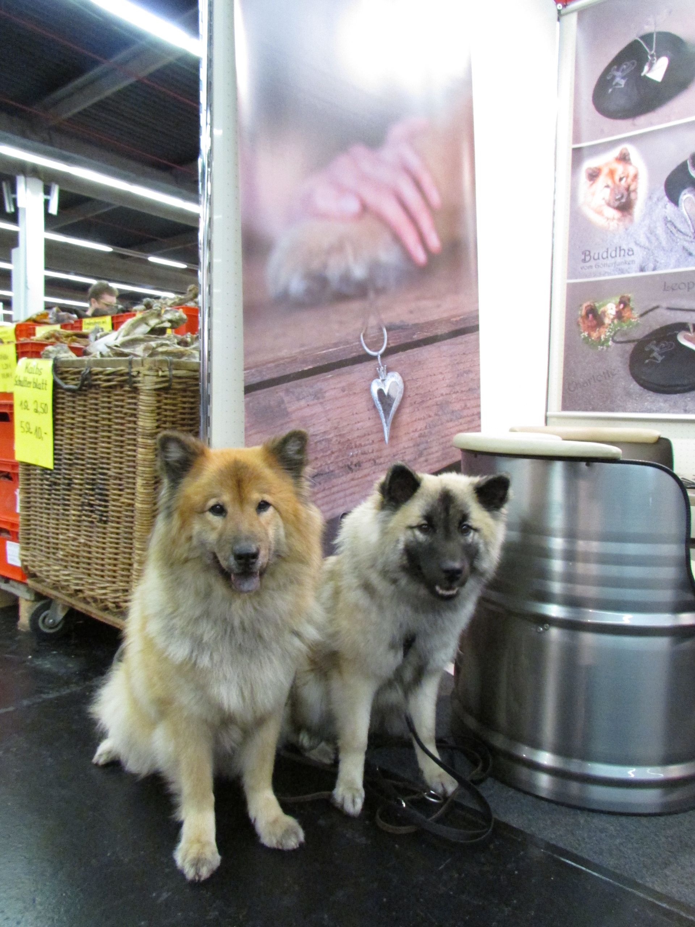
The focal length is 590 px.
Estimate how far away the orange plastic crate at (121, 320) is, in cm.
284.8
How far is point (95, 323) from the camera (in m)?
2.898
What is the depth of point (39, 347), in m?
2.414
